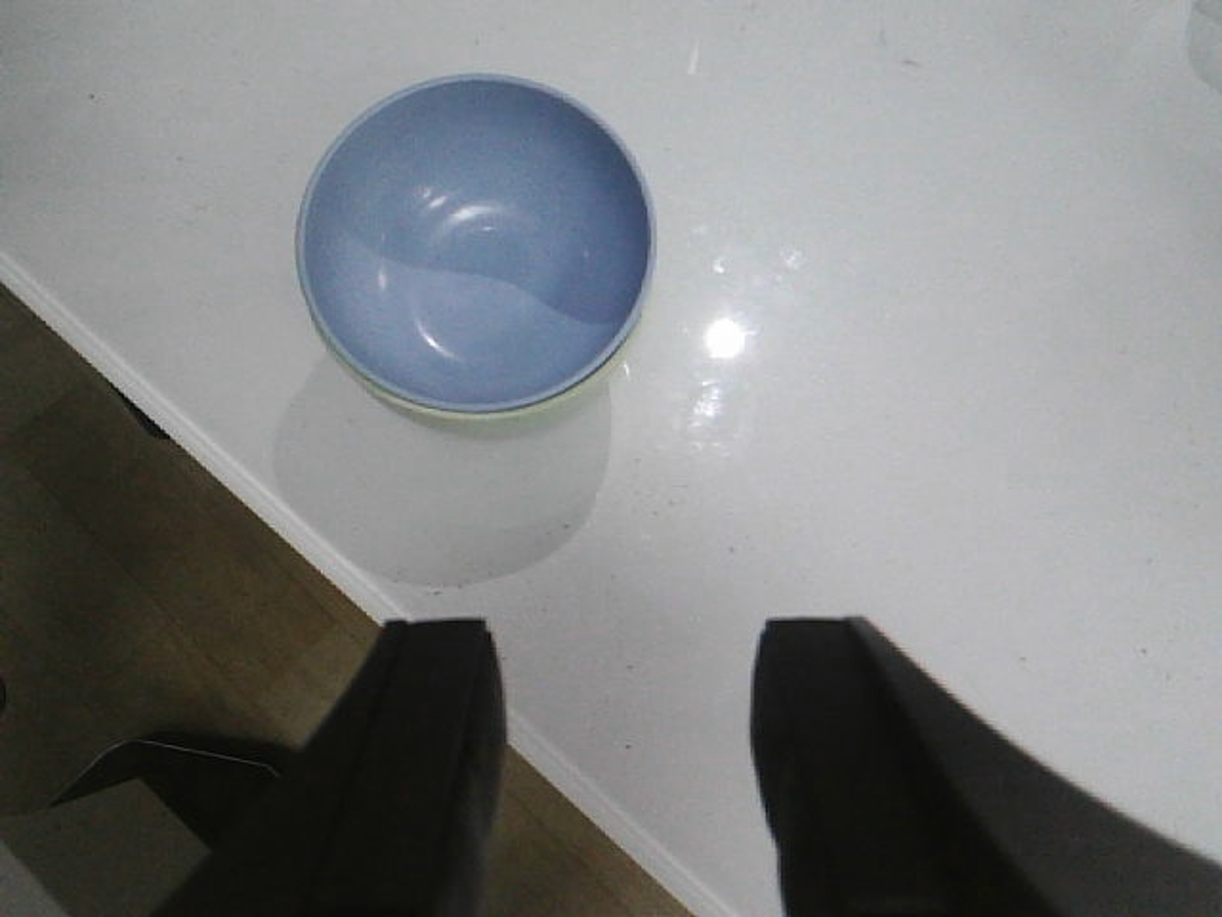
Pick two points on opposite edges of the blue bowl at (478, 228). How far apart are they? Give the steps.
Physical size ~ 13.4 cm
Opposite edges: (296, 244), (650, 244)
Size in pixels = 650 - 296 = 354 px
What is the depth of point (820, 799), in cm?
8.4
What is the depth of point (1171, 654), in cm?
37.7
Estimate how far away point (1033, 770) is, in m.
0.081
